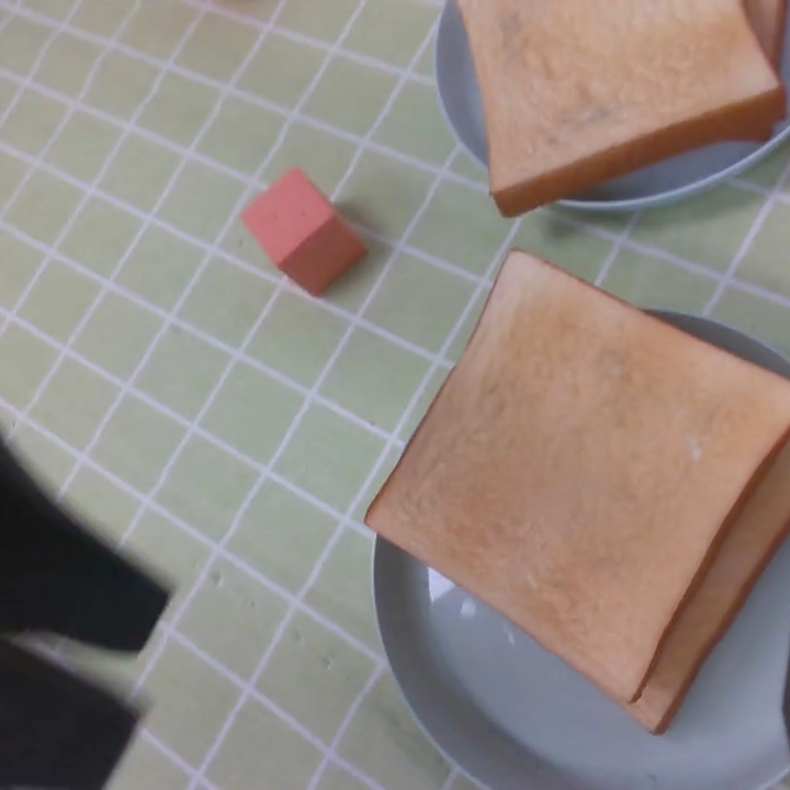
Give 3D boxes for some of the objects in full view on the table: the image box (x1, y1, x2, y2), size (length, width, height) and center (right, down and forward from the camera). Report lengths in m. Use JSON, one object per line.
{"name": "pink cube", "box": [242, 168, 368, 296], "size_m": [0.038, 0.035, 0.035], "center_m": [-0.039, -0.073, 0.459]}

